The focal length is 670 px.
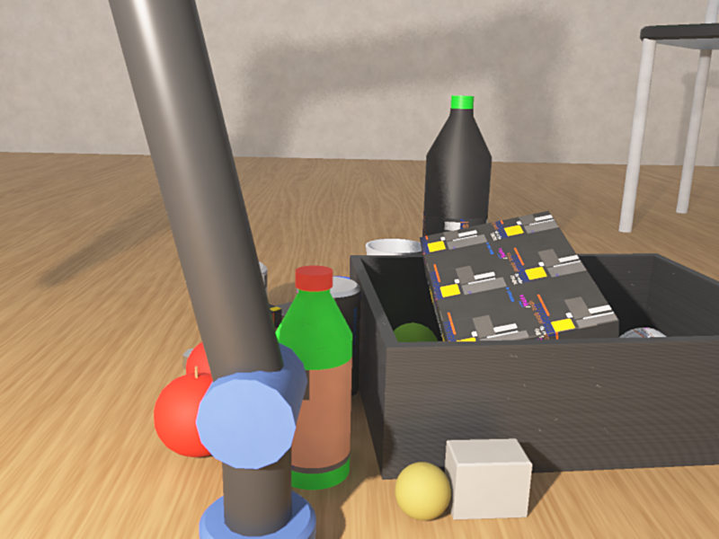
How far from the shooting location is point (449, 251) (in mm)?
731

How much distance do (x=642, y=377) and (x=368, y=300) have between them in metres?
0.254

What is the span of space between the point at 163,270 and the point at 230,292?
2.700 feet

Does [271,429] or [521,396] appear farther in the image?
[521,396]

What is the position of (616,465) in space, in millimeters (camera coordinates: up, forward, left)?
(-173, 591, -227)

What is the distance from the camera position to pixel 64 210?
5.529ft

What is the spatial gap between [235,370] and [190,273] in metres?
0.065

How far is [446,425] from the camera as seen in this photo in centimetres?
56.1

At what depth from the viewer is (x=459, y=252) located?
0.724 meters

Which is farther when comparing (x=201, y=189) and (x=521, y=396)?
(x=521, y=396)

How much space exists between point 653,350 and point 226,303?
1.211 feet

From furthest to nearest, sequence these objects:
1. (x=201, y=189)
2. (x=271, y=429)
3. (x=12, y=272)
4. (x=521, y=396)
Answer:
1. (x=12, y=272)
2. (x=521, y=396)
3. (x=271, y=429)
4. (x=201, y=189)

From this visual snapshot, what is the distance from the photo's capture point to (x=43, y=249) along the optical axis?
51.28 inches

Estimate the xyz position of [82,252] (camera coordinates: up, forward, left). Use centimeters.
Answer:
(3.2, 128.2, 53.0)

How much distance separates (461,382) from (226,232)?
255 mm

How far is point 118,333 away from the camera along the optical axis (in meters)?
0.880

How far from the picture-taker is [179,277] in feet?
3.737

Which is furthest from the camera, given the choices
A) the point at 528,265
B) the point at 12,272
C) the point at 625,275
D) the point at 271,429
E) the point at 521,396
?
the point at 12,272

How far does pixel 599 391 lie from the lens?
568 millimetres

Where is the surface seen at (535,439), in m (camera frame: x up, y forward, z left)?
(-0.146, 0.574, -0.150)

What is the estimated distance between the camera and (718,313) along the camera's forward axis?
0.730 meters

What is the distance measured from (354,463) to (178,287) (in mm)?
590
